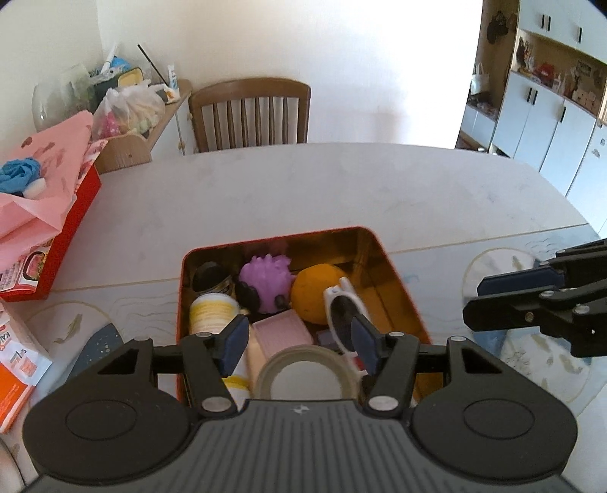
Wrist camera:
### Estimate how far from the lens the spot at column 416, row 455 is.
3.8 centimetres.

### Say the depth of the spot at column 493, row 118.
203.2 centimetres.

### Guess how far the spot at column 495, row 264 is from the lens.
32.3 centimetres.

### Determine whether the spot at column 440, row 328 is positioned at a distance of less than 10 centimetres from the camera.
No.

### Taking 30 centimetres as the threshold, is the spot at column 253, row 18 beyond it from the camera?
Yes.

